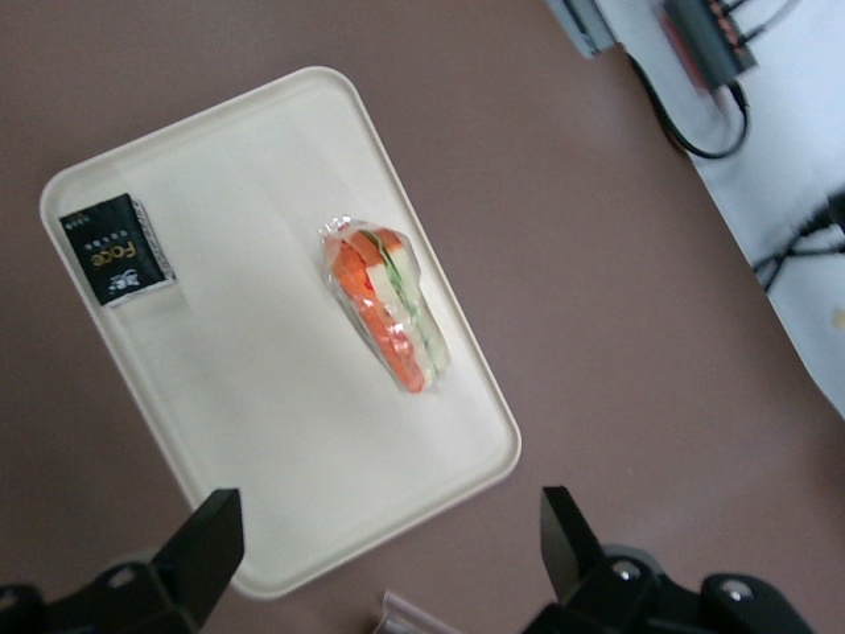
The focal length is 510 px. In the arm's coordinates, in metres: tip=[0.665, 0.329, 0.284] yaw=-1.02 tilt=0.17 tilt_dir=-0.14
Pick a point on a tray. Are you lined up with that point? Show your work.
Tray: at (262, 395)
Going straight down, the gripper lands at: (383, 381)
Error right in the picture ~ -0.100 m
Error up in the picture ~ -0.009 m
Picture right, in the arm's axes = (cos(yaw), sin(yaw)) = (cos(-1.02), sin(-1.02)) = (0.523, -0.852)
Picture up, in the arm's axes = (-sin(yaw), cos(yaw)) = (0.852, 0.523)
Move = error right * picture right + error up * picture up = -0.100 * (0.523, -0.852) + (-0.009) * (0.852, 0.523) = (-0.060, 0.080) m
Goal = tip + move = (0.665, 0.329) + (-0.060, 0.080) = (0.605, 0.409) m
Distance to move = sqrt((-0.060)**2 + 0.080**2) = 0.100 m
Lined up (within 0.02 m)? 0.100 >= 0.02, so no
